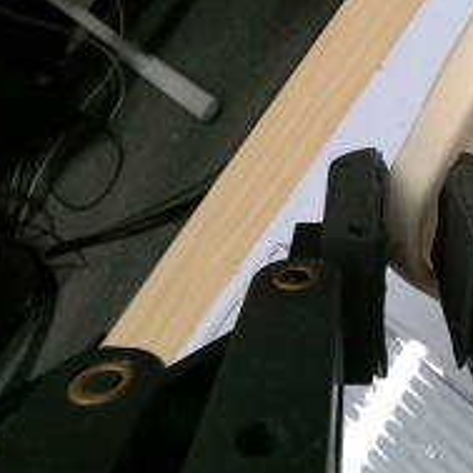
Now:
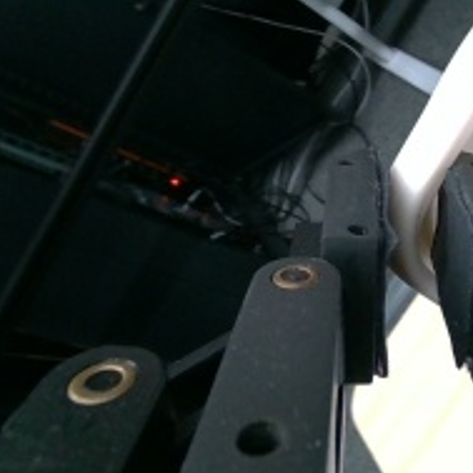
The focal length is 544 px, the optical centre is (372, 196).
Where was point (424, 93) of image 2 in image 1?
[179, 104]
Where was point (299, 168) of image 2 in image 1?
[41, 170]
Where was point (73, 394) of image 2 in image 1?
on the gripper
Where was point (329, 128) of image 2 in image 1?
[77, 131]
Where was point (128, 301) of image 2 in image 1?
out of view
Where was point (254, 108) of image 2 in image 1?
out of view
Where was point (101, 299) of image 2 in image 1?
out of view
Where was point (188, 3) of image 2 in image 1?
out of view
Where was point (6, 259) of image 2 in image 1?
out of view
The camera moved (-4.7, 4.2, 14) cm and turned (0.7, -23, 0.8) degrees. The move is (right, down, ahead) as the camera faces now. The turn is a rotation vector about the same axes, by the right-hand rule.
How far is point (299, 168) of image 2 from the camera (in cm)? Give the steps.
Same point in image 1: (41, 170)
Lens distortion: small
With the camera's turn undone = (41, 170) rotated by (-0.7, 23, -0.8) degrees = (292, 182)
Parallax in y = 182 - 168 = 14 px
Pixels from centre = 182 - 196 = -14 px
Depth = (focal length · move down - pixels from centre · move ahead) / parallax = (544 · 4.2 - (-14) · 14) / 14 = (2284.8 - (-196)) / 14 = 2480.8 / 14 = 177.2 cm
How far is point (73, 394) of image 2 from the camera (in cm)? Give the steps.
Same point in image 1: it moves with the camera, so can't triangulate
Depth by eye ≈ 5.7 cm
